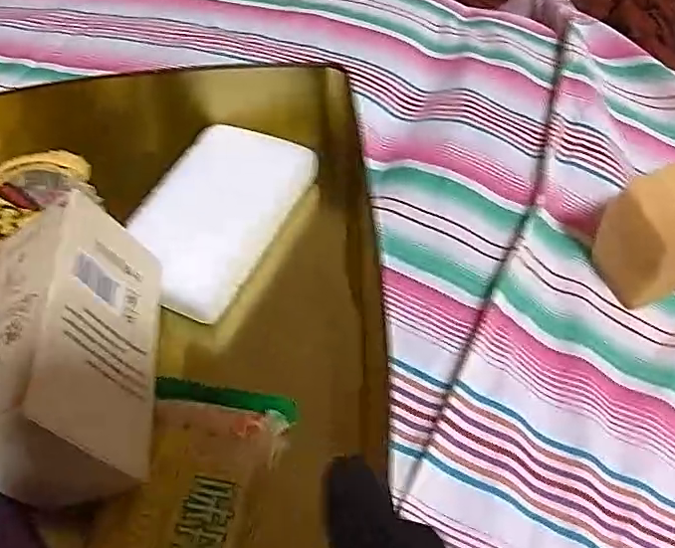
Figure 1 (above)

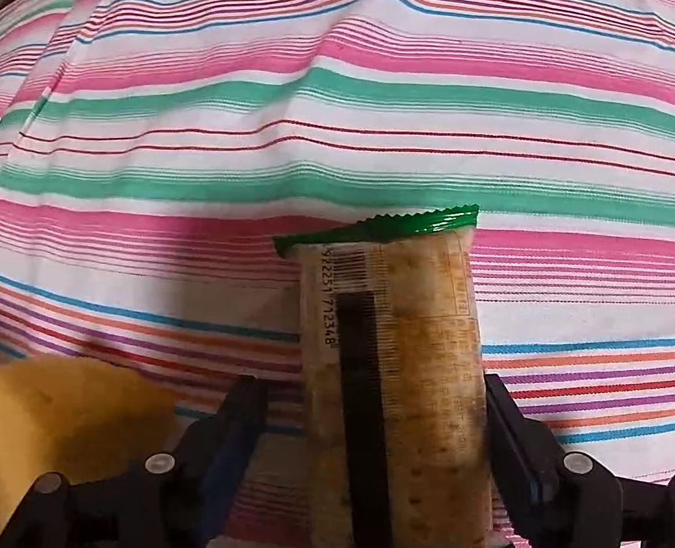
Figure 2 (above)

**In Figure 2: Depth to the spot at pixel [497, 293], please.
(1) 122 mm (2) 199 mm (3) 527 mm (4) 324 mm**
1

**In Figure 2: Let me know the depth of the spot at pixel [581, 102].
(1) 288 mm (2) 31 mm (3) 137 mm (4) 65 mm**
3

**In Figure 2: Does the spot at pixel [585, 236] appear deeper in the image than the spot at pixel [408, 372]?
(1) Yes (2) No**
1

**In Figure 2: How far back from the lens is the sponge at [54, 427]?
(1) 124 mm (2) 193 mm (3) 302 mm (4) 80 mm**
4

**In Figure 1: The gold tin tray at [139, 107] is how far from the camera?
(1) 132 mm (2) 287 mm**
2

